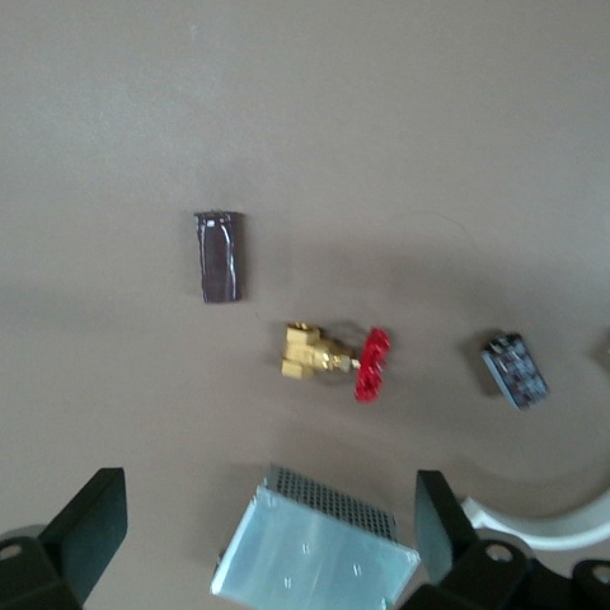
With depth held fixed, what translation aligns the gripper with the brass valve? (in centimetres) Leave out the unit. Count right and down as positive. [1.6, -1.7]
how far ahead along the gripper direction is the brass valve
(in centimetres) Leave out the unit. 18.0
